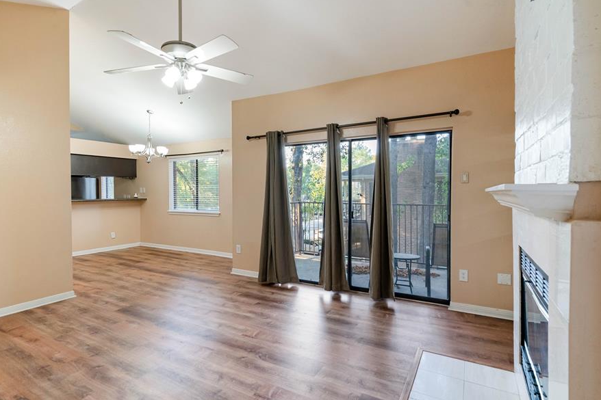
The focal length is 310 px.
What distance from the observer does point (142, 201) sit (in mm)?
7046

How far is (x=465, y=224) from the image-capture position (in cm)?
330

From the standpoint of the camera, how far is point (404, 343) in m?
2.63

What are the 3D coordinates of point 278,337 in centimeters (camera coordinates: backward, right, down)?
(-268, -20, 120)

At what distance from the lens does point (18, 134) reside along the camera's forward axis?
3.03 metres

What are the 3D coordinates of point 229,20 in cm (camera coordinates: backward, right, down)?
(-312, -75, -188)

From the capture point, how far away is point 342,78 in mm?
3794

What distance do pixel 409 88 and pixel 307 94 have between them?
1291mm

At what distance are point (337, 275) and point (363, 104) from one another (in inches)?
83.8

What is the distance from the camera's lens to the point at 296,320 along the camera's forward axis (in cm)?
306

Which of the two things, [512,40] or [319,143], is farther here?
[319,143]

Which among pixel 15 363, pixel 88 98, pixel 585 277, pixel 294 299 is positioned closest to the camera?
pixel 585 277

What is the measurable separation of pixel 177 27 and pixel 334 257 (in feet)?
10.6

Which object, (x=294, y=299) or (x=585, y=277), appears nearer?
(x=585, y=277)

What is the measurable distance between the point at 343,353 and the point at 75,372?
1.95m

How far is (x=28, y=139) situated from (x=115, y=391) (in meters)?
2.85

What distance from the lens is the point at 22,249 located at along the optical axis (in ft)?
10.1

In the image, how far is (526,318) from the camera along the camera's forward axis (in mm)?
1893

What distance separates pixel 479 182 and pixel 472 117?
676 millimetres

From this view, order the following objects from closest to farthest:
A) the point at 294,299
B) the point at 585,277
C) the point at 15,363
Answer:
the point at 585,277 < the point at 15,363 < the point at 294,299

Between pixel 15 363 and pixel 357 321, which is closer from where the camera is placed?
pixel 15 363

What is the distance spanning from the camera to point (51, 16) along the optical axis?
3.21 meters

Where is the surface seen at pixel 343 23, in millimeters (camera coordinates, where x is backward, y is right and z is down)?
(-2947, 403, -1703)
